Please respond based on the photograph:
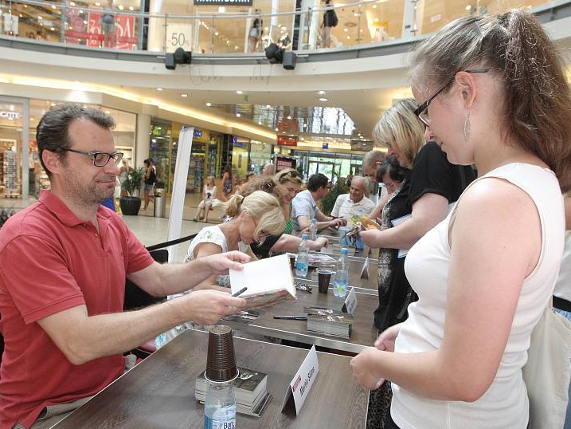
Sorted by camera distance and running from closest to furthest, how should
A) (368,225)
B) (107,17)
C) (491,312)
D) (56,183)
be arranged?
1. (491,312)
2. (56,183)
3. (368,225)
4. (107,17)

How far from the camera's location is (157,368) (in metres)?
1.40

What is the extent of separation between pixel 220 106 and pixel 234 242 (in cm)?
1194

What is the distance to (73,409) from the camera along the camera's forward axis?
53.7 inches

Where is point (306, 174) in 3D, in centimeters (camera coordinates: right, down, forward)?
(145, -278, 2692)

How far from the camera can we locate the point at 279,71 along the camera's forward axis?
29.8 ft

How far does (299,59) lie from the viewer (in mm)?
8745

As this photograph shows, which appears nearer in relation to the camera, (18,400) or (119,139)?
(18,400)

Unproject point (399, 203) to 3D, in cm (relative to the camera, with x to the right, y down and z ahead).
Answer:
(57, -5, 192)

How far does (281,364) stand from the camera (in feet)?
4.86

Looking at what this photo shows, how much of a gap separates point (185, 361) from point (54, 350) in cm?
44

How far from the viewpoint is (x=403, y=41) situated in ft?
24.4

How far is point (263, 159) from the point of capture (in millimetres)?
24857

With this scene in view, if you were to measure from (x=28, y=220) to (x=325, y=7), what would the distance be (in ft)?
29.6

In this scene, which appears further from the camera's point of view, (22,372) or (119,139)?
(119,139)

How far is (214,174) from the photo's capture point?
62.4 feet

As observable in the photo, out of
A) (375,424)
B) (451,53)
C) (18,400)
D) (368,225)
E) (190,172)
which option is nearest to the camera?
(451,53)

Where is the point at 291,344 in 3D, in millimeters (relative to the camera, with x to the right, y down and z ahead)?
(39, 884, 2626)

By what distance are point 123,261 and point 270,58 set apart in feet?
25.7

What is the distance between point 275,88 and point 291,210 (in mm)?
4908

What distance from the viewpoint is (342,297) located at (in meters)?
2.40

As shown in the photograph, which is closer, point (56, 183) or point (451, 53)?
point (451, 53)

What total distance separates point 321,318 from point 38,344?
1115mm
